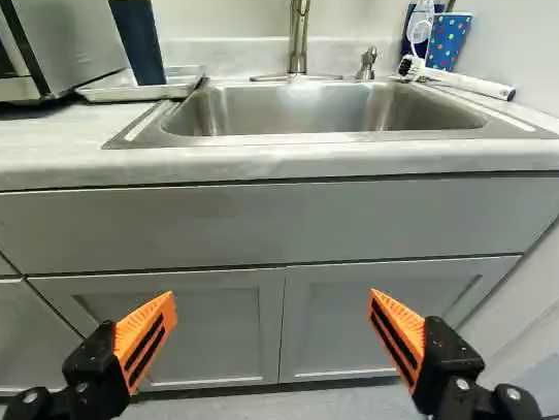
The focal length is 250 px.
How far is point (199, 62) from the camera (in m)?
0.729
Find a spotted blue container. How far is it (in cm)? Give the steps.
Pixel: (451, 25)
Edge pixels: (431, 36), (462, 43)
Size in the image = sqrt((462 - 431)^2 + (43 - 36)^2) = 32 px
Actual size ≈ 7.7 cm
Depth = focal length * actual size / size in the image = 250 * 7.7 / 32 = 60.2 cm
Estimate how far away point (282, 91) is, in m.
0.676
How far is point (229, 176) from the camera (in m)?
0.319
